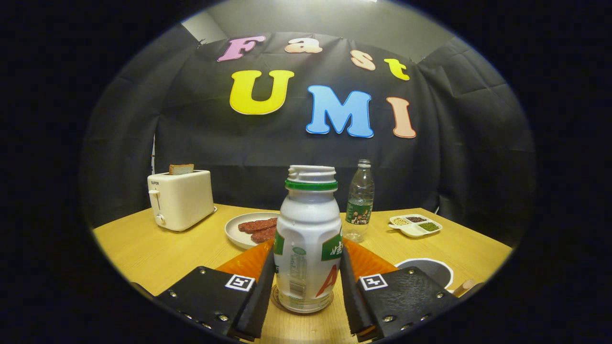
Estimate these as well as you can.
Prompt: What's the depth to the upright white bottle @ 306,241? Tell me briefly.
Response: The distance between the lens and the upright white bottle @ 306,241 is 90 mm.

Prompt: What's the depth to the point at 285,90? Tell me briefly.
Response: The distance between the lens and the point at 285,90 is 579 mm.

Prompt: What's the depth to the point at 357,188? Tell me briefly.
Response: The distance between the lens and the point at 357,188 is 341 mm.

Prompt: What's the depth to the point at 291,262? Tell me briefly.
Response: The distance between the lens and the point at 291,262 is 93 mm.

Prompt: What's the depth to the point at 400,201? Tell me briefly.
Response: The distance between the lens and the point at 400,201 is 696 mm.

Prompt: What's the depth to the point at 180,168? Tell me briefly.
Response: The distance between the lens and the point at 180,168 is 329 mm.

